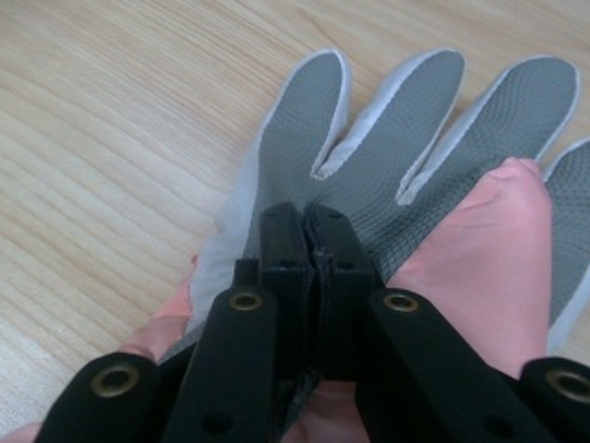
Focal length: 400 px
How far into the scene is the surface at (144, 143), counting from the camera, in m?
Maybe 0.146 m.
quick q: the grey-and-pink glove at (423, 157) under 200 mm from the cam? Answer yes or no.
yes
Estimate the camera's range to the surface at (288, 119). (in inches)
Approximately 5.2 in.
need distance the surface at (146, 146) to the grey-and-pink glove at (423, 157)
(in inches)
About 3.8 in, straight-line.
